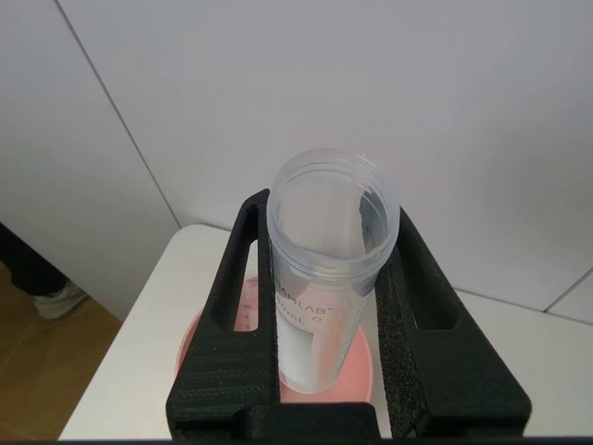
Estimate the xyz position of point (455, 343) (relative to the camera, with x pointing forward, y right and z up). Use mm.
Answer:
(76, 29, -22)

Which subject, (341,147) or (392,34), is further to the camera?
(341,147)

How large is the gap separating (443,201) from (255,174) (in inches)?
6.24

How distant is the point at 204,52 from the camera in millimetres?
269

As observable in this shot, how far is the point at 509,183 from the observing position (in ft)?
0.91

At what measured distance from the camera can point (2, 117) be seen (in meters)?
0.42

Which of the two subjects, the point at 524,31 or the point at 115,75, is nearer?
the point at 524,31

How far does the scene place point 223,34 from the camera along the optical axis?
0.829 feet

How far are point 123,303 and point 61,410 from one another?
0.40 m

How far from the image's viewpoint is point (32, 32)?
0.30m

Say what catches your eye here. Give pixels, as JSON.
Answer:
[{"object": "empty clear test tube", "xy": [329, 258]}]

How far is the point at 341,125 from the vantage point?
0.28 m

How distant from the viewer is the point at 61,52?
31.1 centimetres

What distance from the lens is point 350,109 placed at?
0.27 m

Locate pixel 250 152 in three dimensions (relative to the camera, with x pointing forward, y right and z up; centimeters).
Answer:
(34.3, -3.9, 5.8)

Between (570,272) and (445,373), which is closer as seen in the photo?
(445,373)

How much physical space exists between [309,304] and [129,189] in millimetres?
411

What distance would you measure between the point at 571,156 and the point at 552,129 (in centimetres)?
2.4
